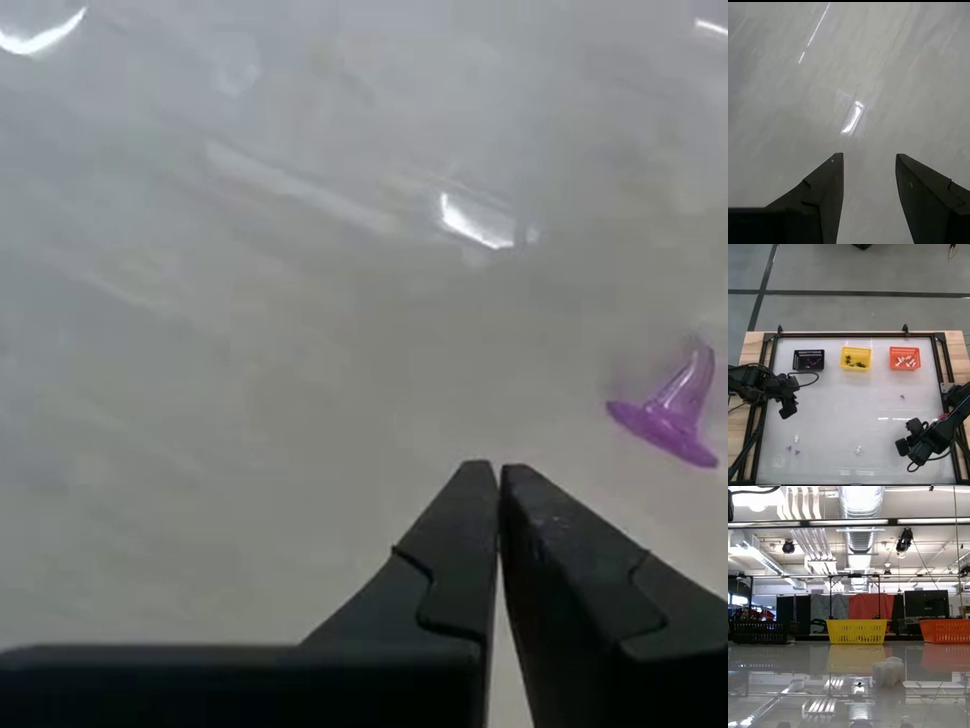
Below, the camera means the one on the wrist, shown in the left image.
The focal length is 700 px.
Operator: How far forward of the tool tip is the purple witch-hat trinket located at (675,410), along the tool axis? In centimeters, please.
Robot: The purple witch-hat trinket located at (675,410): 3.1cm.
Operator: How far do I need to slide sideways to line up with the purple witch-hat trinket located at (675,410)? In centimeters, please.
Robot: 3.5cm to the right to line up with the purple witch-hat trinket located at (675,410).
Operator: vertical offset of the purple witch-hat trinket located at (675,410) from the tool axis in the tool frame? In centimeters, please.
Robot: About 0.3cm up.
